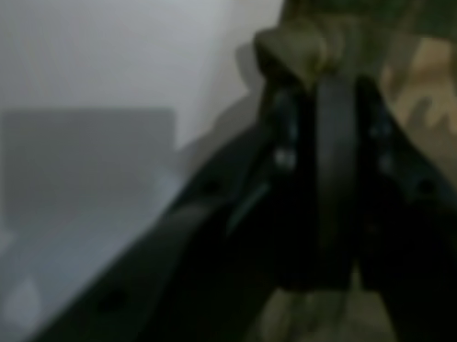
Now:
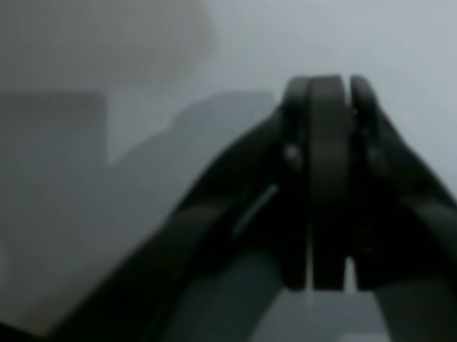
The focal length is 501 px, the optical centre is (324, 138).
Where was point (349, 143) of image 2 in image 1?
on the gripper
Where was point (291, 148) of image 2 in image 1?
on the gripper
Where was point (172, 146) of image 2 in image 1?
out of view
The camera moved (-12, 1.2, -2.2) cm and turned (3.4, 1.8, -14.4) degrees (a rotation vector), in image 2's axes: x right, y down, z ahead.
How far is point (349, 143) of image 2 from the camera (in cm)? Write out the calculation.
Same point in image 1: it moves with the camera, so can't triangulate
Estimated depth ~ 9.9 cm
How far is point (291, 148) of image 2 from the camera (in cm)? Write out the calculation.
Same point in image 1: it moves with the camera, so can't triangulate
Estimated depth ~ 9.7 cm
